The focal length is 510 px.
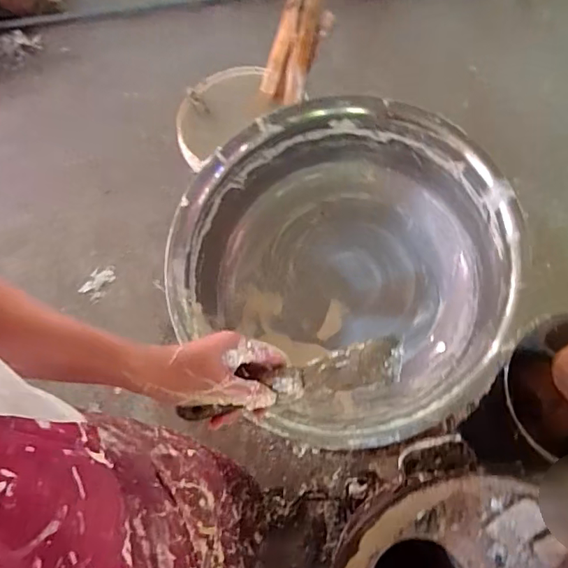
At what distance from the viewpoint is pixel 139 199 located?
1734mm

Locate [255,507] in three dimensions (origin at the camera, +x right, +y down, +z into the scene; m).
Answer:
(-0.041, 0.345, 0.781)

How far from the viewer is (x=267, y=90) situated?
1046 mm

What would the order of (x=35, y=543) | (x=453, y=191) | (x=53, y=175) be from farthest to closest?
1. (x=53, y=175)
2. (x=453, y=191)
3. (x=35, y=543)

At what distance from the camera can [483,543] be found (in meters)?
0.52

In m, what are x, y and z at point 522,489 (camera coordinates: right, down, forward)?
(0.260, 0.224, 0.518)

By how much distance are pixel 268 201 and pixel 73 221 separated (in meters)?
1.10

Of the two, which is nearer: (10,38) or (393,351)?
(393,351)

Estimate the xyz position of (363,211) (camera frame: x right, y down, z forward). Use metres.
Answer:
(0.150, -0.134, 0.924)

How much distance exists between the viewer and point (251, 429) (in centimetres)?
136.5

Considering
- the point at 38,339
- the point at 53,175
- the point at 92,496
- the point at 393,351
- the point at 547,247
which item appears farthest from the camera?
the point at 53,175

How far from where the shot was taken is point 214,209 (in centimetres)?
83.2

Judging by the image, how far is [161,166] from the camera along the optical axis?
1730 mm

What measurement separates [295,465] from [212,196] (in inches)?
32.37

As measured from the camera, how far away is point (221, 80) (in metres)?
1.08

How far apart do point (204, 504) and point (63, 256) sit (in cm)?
128.3

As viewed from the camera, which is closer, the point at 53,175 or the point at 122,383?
the point at 122,383

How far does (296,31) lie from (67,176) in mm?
1241

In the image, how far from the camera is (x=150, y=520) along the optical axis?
439 millimetres

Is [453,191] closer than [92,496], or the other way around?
[92,496]

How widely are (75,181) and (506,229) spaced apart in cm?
160.0

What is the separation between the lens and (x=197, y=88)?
1.06 m

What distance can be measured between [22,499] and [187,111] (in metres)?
0.95
